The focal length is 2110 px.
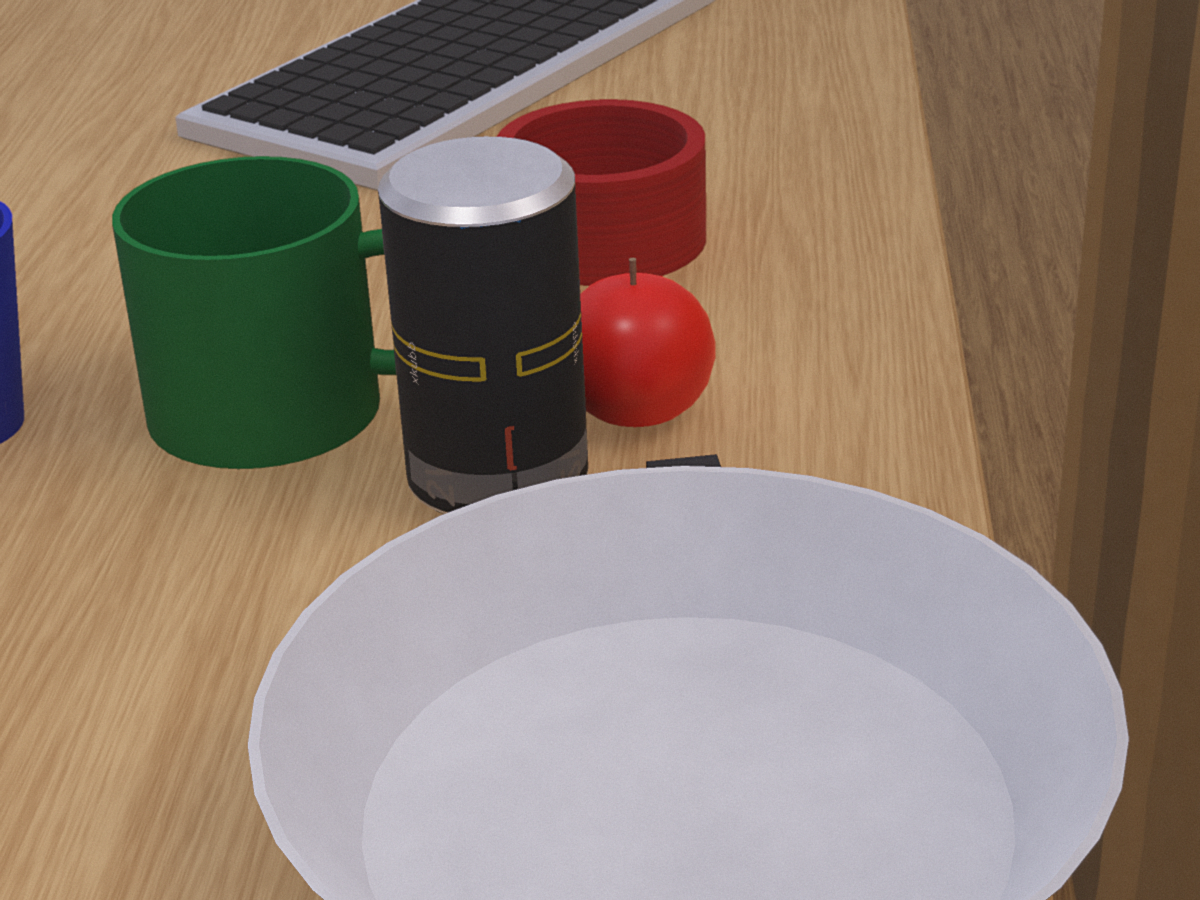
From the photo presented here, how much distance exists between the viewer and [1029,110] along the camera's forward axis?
3412mm

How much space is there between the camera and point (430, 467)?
0.737 metres

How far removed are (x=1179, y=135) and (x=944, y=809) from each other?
92.1cm

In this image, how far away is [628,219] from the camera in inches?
34.83

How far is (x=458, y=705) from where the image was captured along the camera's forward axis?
2.133 feet

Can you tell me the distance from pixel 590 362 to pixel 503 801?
0.681 feet

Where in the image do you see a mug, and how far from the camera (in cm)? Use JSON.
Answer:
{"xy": [254, 318], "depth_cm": 75.1}

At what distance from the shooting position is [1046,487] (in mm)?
2450

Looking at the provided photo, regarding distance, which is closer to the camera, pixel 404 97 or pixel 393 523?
pixel 393 523

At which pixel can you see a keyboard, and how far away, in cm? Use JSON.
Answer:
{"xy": [423, 79], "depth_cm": 106.6}

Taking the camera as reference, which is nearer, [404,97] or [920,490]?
[920,490]

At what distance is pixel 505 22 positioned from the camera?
1136mm

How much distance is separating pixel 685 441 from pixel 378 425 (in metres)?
0.118

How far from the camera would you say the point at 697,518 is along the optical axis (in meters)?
0.684

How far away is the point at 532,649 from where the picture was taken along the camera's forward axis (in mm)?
673

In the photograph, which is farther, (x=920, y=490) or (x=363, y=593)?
(x=920, y=490)

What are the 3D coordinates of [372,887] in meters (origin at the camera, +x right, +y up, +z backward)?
(-0.063, -0.121, -0.582)

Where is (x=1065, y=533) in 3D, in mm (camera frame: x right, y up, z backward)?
(429, -77, -1944)

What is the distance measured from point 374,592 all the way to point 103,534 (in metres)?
0.149
